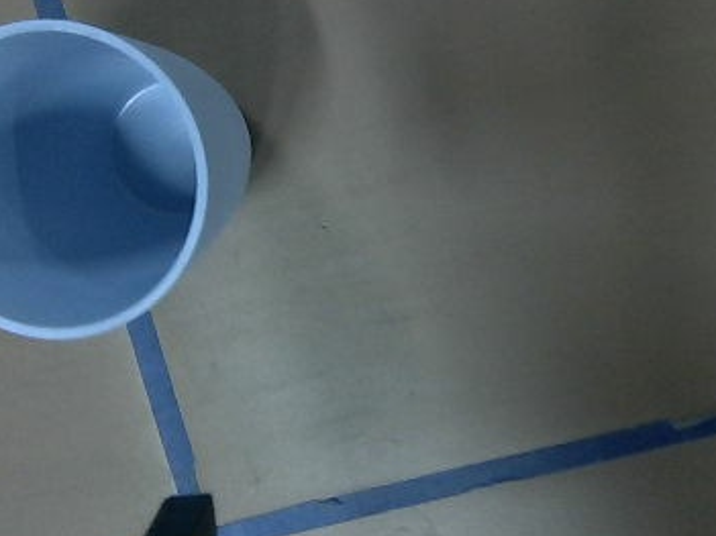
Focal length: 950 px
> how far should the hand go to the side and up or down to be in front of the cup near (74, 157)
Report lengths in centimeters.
13.2 centimeters left and 4.4 centimeters up, then it's aligned.
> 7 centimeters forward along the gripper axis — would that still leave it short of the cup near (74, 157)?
yes
